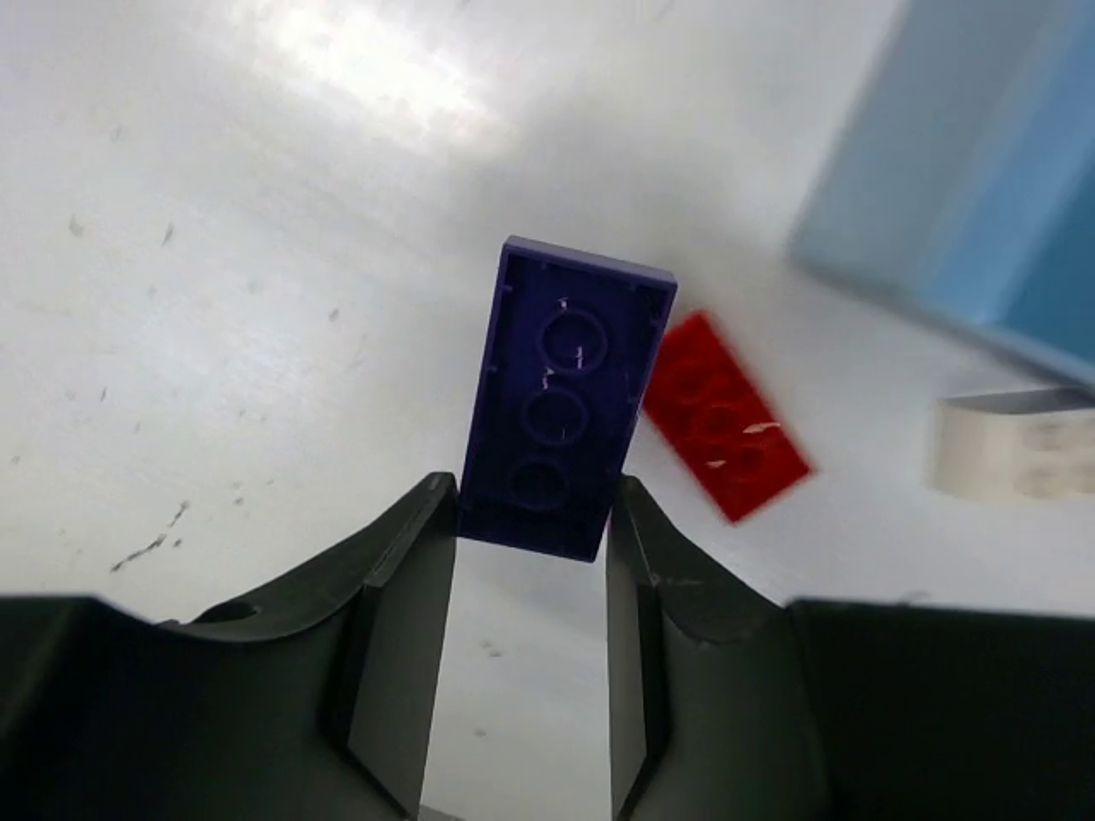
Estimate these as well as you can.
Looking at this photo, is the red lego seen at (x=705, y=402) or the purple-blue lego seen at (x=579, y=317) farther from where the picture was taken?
The red lego
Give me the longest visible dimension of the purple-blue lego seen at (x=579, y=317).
About 68 mm
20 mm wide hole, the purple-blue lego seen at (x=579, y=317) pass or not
Nope
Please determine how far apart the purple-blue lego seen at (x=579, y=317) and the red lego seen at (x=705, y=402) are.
About 71 mm
